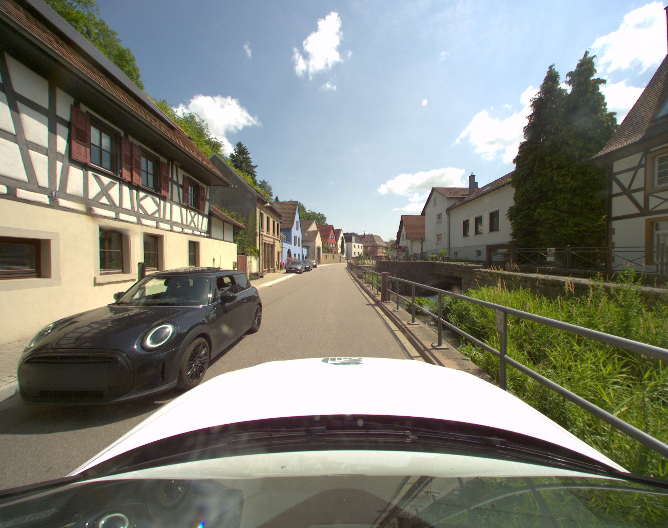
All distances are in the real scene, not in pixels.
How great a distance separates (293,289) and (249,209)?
11333mm

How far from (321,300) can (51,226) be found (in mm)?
7633

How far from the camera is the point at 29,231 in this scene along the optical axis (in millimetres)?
4520

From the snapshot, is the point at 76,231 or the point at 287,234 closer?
the point at 76,231

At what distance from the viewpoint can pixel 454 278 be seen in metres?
15.5

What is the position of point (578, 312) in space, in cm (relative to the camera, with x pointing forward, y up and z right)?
(505, -99, 485)

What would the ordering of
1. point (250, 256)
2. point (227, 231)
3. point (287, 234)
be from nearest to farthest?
1. point (227, 231)
2. point (250, 256)
3. point (287, 234)

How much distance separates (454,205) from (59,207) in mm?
31591

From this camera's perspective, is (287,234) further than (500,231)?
Yes

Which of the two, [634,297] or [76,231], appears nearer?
[634,297]

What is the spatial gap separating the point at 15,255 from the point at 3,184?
1632 millimetres

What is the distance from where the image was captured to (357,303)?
388 inches

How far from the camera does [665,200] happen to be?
31.9ft

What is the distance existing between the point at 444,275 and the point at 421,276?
1.42 m

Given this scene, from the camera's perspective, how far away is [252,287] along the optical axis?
5666 millimetres

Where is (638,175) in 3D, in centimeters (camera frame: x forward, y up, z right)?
(1062, 366, 1275)

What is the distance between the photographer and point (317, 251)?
60497mm

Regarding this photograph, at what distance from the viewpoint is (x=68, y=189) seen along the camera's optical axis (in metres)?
5.48

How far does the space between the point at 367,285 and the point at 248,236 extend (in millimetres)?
10928

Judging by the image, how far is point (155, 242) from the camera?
8.55 metres

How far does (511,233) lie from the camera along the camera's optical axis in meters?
18.6

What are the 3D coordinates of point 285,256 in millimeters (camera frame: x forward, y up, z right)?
(36597, 837, -7706)

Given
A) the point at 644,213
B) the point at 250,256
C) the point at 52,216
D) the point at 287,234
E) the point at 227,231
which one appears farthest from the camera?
the point at 287,234
